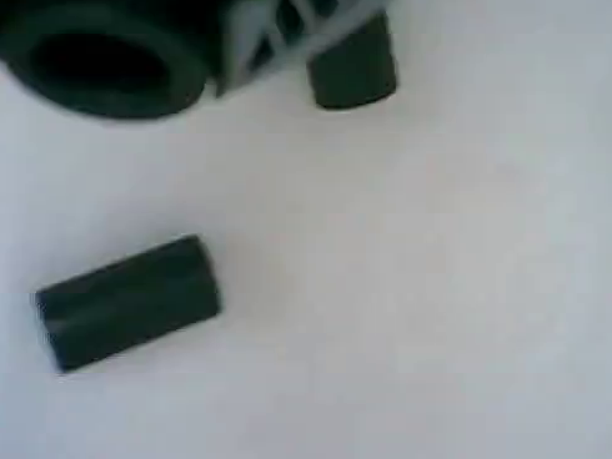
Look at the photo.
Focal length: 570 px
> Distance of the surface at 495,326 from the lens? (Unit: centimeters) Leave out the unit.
24.8
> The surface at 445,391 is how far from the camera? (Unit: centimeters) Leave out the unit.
24.4
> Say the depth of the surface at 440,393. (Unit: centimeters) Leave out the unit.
24.4
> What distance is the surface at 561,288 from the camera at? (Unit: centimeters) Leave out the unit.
24.6
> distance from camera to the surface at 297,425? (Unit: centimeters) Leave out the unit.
25.6
